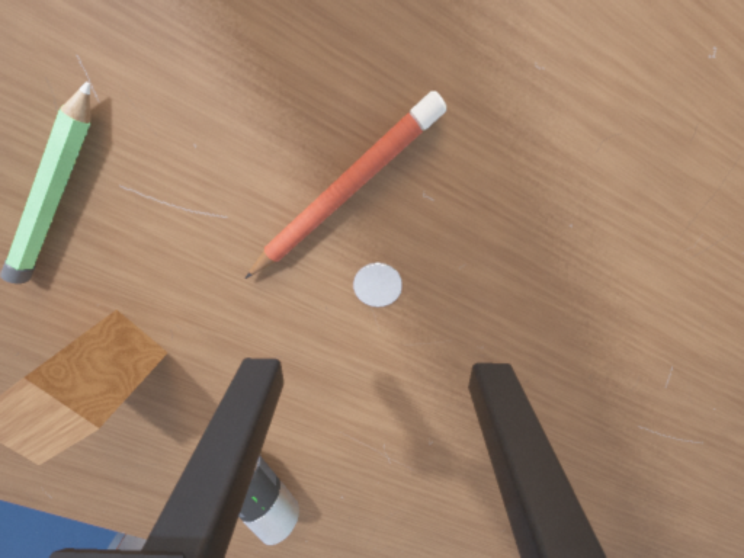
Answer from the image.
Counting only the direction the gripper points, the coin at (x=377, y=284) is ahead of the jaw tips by 6.7 cm.
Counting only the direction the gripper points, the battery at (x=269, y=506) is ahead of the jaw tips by 3.8 cm.
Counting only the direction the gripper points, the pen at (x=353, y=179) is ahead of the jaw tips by 6.1 cm.
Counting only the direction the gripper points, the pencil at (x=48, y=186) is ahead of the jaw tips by 6.1 cm.
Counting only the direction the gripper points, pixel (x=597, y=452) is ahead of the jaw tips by 6.4 cm.
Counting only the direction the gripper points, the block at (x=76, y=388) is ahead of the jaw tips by 2.3 cm.
